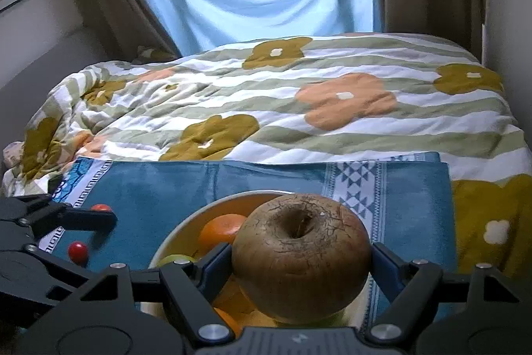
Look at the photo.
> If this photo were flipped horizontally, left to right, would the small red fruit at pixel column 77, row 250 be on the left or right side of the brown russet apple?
right
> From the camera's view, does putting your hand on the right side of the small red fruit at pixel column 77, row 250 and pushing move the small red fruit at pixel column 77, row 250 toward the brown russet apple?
no
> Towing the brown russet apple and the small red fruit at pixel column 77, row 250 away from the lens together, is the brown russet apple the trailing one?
yes
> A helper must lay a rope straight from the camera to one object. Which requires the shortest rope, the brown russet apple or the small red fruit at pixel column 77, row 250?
the brown russet apple
